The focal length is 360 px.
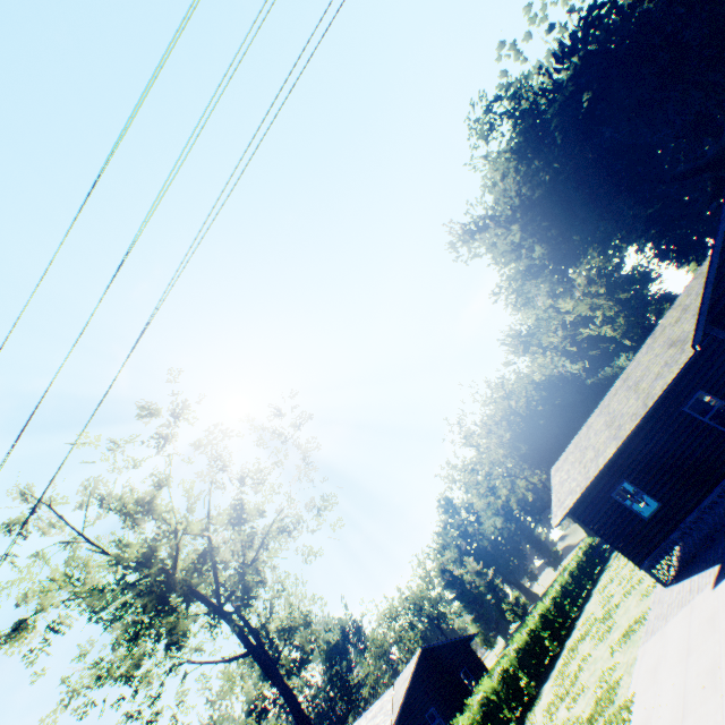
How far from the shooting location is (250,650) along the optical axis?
58.9 feet

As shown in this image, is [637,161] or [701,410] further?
[637,161]

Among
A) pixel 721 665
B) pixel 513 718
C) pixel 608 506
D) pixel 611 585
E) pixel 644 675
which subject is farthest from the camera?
pixel 611 585

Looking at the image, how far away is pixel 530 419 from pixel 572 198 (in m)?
23.4

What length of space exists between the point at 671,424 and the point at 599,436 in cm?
340

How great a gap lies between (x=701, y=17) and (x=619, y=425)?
33402 mm

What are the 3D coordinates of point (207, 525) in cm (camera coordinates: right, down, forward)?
(-779, 819, 1827)

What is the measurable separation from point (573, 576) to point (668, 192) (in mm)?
41165

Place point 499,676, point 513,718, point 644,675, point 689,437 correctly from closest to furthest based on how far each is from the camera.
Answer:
point 644,675
point 689,437
point 513,718
point 499,676

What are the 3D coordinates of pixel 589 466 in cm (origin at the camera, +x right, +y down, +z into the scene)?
(1116, 509, 1781)

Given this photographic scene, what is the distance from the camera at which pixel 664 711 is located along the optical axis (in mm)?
9180

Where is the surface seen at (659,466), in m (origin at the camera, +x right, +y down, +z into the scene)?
(13.16, 4.59, 16.05)

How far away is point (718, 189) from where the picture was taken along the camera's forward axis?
3859cm

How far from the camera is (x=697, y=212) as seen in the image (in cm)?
3997

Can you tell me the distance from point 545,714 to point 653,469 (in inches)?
516

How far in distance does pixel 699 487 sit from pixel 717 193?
41.0 metres

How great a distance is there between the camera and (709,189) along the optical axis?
38812mm

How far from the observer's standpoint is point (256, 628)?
60.9ft

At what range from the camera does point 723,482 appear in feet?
47.9

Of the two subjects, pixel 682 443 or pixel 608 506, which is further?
pixel 608 506

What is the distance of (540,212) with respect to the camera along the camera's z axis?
127 feet

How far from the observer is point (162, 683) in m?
18.9

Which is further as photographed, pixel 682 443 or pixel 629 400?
pixel 629 400
